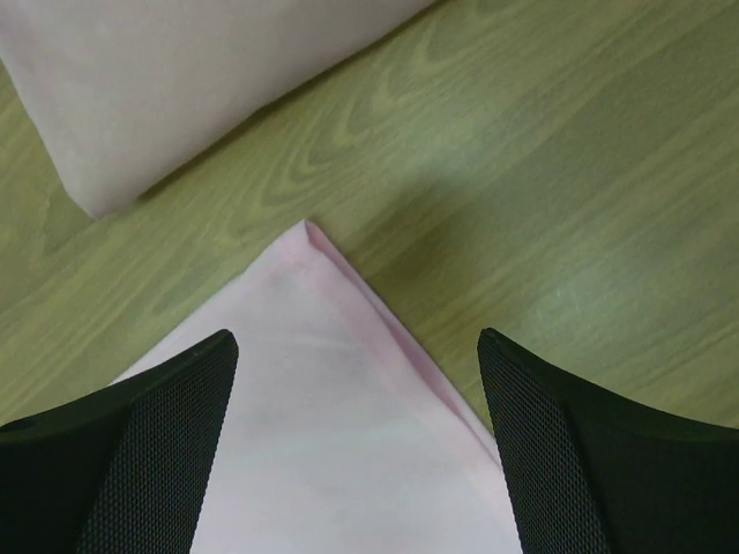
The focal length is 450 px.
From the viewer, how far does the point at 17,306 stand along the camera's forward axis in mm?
233

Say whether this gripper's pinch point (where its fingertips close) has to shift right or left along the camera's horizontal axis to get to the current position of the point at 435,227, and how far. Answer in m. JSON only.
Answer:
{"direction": "right", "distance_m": 0.034}

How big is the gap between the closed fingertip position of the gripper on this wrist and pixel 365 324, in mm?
62

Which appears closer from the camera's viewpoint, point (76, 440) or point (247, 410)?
point (76, 440)

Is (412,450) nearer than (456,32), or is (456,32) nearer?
(456,32)

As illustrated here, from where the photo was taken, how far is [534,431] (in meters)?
0.100

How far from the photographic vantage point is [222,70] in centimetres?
17.2

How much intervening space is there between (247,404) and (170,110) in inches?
5.47

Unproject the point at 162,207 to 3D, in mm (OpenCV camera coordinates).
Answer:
(-100, -34, 213)

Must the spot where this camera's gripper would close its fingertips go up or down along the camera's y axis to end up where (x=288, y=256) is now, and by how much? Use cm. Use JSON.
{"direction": "up", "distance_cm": 3.0}

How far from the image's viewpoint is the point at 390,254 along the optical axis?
0.204 metres

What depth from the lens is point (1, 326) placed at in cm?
23.6

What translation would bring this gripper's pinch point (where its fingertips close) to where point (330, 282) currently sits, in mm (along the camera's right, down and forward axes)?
(-13, -18, 58)

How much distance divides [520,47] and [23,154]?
0.770 ft

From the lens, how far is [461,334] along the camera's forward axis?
0.206 metres

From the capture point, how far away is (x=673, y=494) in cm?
5.4

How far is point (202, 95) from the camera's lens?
0.175 metres

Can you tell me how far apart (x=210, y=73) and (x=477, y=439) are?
0.639 feet

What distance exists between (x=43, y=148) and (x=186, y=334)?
113 mm

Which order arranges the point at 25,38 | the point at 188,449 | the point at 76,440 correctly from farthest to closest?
1. the point at 25,38
2. the point at 188,449
3. the point at 76,440

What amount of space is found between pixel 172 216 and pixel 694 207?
0.229m

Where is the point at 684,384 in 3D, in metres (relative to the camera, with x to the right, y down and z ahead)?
(0.137, 0.047, 0.198)

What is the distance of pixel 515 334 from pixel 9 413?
0.270 meters

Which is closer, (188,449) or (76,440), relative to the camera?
(76,440)

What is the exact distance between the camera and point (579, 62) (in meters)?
0.181

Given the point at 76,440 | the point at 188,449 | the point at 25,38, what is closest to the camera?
the point at 76,440

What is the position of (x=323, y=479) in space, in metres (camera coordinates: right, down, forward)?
(-0.025, 0.101, 0.227)
